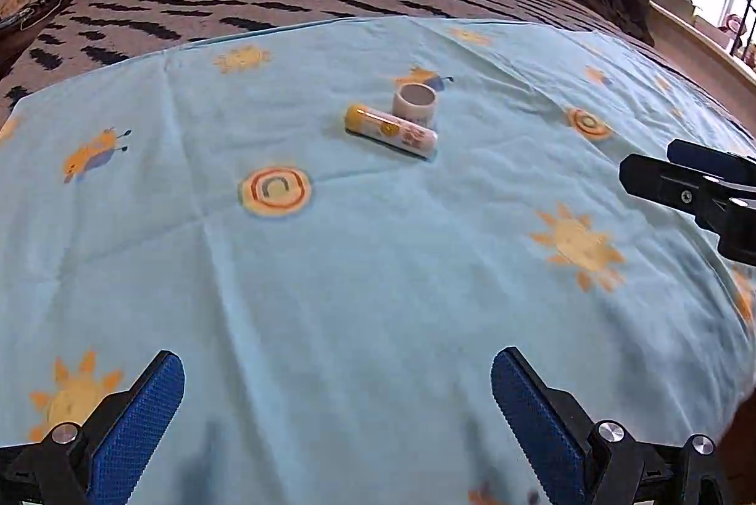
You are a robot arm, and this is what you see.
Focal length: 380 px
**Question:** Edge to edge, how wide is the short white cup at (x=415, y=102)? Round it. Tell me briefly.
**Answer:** I'd estimate 3 centimeters.

